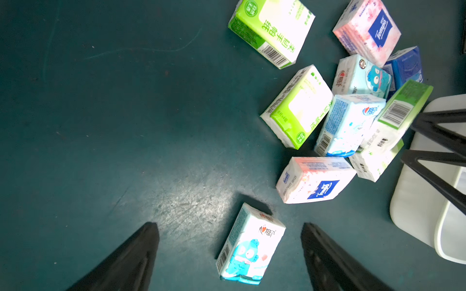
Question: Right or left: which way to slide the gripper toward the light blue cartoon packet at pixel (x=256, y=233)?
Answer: Right.

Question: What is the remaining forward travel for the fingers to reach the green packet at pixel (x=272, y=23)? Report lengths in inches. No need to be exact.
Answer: 5 inches.

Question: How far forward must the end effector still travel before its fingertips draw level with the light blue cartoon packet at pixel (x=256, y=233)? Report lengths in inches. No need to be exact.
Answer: 2 inches.

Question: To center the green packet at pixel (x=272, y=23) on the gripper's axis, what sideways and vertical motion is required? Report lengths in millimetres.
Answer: Move the gripper 39 millimetres to the right and 112 millimetres up.

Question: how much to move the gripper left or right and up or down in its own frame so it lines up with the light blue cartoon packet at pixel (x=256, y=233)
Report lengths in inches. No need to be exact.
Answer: 1 inch to the right, 3 inches down.

